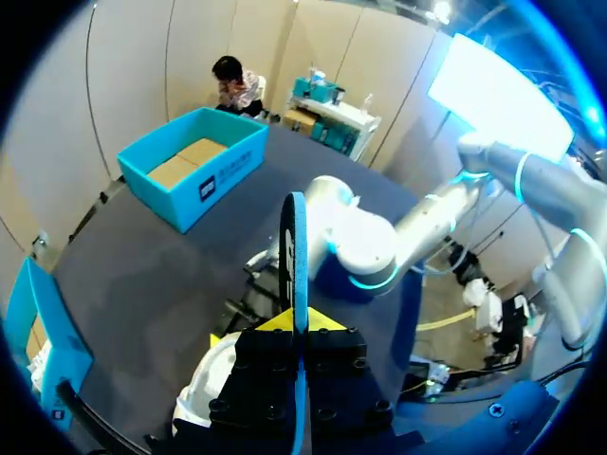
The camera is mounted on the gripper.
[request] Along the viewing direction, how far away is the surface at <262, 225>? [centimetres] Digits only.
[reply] 50.8
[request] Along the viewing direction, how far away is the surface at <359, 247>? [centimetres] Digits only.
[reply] 29.1
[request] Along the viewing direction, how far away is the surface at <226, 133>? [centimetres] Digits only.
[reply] 61.6
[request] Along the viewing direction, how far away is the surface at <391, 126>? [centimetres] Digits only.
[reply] 166.6
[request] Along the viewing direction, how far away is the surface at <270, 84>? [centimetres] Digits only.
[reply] 213.0
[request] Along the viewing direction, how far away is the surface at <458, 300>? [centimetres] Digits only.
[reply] 149.5
